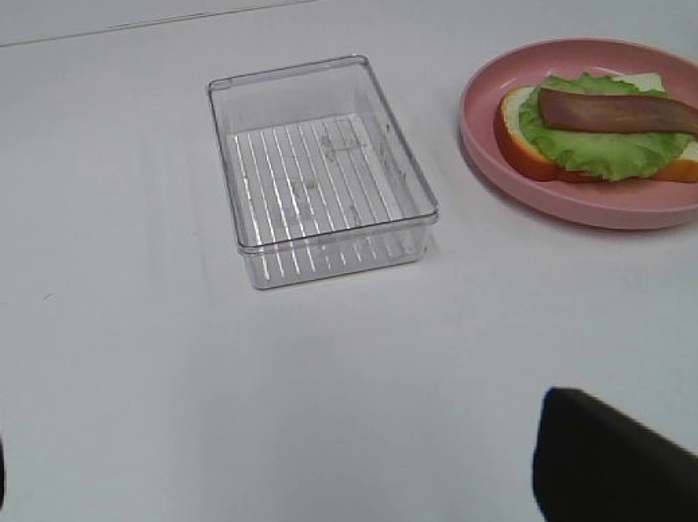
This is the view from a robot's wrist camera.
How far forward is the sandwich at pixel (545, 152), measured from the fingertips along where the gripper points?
380 mm
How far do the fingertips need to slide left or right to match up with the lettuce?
right by 252 mm
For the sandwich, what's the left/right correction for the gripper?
right by 207 mm
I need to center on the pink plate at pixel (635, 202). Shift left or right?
right
